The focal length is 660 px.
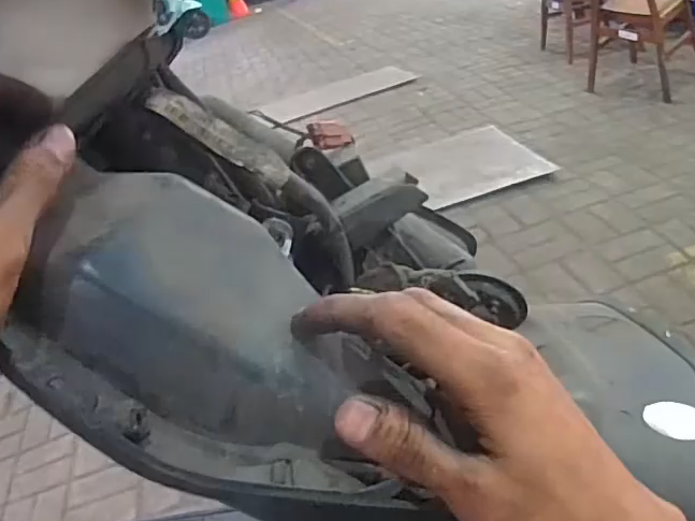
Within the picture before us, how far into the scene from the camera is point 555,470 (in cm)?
22.6

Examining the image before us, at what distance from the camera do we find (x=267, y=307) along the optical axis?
0.276m

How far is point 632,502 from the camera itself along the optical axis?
23.0 centimetres

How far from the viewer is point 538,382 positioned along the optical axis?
247 mm

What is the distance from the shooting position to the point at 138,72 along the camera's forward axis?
1.024ft
